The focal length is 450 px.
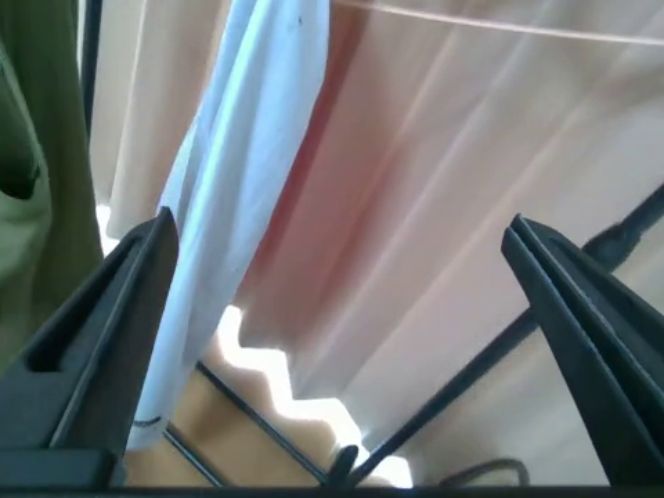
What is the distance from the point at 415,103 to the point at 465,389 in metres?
0.510

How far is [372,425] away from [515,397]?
0.350 m

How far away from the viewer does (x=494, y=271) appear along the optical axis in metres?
0.695

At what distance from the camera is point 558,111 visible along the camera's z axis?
558 mm

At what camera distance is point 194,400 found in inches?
38.35

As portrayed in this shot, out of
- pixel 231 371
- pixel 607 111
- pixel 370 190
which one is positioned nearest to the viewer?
pixel 607 111

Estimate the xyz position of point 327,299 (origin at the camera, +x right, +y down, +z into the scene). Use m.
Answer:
(-0.010, 0.100, 0.897)

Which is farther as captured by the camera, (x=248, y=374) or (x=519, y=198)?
(x=248, y=374)

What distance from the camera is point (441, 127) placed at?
634mm

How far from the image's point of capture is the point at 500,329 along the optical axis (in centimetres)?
73.5

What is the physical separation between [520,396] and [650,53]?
1.754 feet

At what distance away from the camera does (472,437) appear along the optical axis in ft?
2.835

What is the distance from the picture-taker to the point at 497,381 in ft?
2.539

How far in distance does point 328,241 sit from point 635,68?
50.4cm

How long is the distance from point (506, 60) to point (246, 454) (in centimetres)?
85.7

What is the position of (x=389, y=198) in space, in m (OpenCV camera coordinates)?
(0.092, -0.081, 0.728)

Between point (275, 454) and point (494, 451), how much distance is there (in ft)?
1.442

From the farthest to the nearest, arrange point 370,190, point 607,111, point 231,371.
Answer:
1. point 231,371
2. point 370,190
3. point 607,111

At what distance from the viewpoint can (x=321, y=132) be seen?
726 millimetres

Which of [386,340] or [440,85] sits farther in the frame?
[386,340]

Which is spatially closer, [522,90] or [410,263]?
[522,90]

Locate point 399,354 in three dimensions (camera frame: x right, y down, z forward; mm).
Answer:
(128, 203, 870)

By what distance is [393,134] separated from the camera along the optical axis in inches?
26.41
